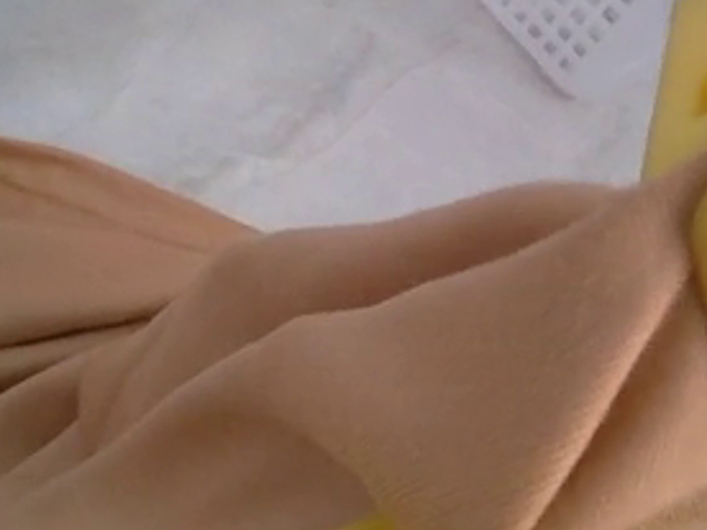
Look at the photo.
Question: Distance, the t-shirt at (21, 413) to the point at (516, 106)? No need to be exact. Write numbers in words.
Answer: twenty-six centimetres

Question: What's the as-the-crow-flies distance from the point at (426, 75) to the point at (621, 393)? No need to be exact. Write numbers in words.
Answer: thirty-seven centimetres

Question: From the point at (513, 108), how far is the point at (70, 313)? No need to be exact. Write numbers in words.
Answer: twenty-three centimetres

Question: How far into the scene is the t-shirt at (21, 413), counting from the camera? No need to be exact. Write numbers in words.
Answer: twenty-six centimetres

Question: Which is closer to where the photo was taken from, the point at (70, 313) or the point at (621, 393)?
Answer: the point at (621, 393)

Question: Need depth of the point at (426, 75) from the camera. No need to be exact. Write numbers in words.
Answer: forty-three centimetres

Question: How much distance separates the camera from the point at (452, 300)? No need to be exact. Write numbers in words.
Answer: nine centimetres

